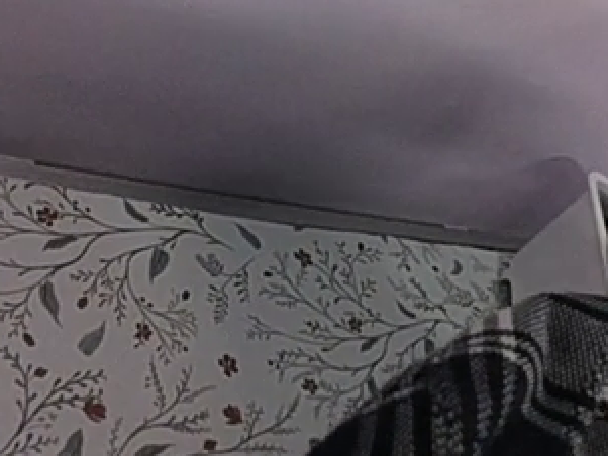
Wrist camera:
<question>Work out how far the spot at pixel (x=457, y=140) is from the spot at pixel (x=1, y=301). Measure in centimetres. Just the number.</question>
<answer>43.1</answer>
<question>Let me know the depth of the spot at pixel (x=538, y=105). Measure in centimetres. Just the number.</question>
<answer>63.1</answer>
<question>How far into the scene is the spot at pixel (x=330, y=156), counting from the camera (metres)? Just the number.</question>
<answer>0.616</answer>
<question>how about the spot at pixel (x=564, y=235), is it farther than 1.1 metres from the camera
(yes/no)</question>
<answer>no</answer>
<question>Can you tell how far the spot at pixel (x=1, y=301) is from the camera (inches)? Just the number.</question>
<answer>17.1</answer>
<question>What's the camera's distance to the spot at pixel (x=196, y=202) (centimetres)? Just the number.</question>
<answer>59.0</answer>
